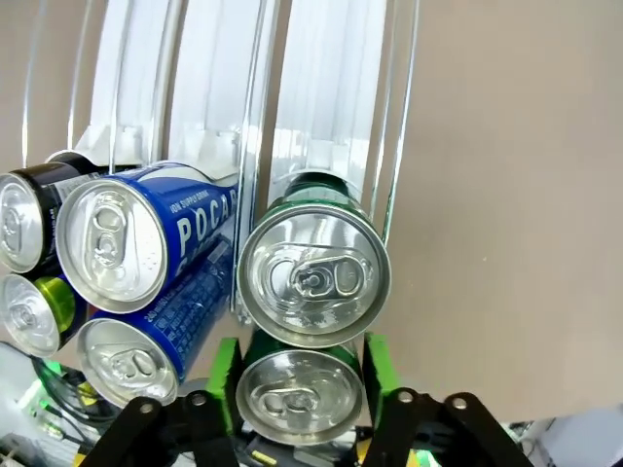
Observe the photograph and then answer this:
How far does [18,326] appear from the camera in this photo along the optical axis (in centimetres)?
14.8

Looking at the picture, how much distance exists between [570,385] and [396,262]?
0.277 m

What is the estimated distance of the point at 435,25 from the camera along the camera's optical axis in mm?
212

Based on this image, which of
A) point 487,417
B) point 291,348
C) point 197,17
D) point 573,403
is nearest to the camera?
point 487,417

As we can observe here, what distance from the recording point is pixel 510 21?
20.7 centimetres

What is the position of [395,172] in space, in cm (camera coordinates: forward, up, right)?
(24.4, 5.0, 5.9)

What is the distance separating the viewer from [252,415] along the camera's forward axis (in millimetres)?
117

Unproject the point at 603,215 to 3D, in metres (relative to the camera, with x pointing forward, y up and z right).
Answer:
(0.249, 0.025, 0.269)

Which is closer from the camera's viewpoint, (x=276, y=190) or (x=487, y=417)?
(x=487, y=417)

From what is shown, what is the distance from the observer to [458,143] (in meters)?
0.237

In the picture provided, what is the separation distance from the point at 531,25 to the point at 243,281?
0.943 ft

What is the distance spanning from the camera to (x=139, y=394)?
0.132 metres

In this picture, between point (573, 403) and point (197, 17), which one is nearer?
point (197, 17)

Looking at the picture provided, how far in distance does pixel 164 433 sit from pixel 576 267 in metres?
0.339

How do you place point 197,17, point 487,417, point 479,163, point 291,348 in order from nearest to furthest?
point 487,417 → point 291,348 → point 197,17 → point 479,163

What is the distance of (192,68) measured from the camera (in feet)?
0.720

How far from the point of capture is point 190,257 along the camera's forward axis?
14.4cm

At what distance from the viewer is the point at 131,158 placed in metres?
0.226

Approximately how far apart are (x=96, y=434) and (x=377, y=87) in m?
0.693

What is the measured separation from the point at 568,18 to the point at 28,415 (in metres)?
0.900

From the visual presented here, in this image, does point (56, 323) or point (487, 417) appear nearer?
point (487, 417)

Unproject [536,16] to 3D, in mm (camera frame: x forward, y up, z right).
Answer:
(203, 184, 182)

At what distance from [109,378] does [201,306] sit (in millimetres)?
60
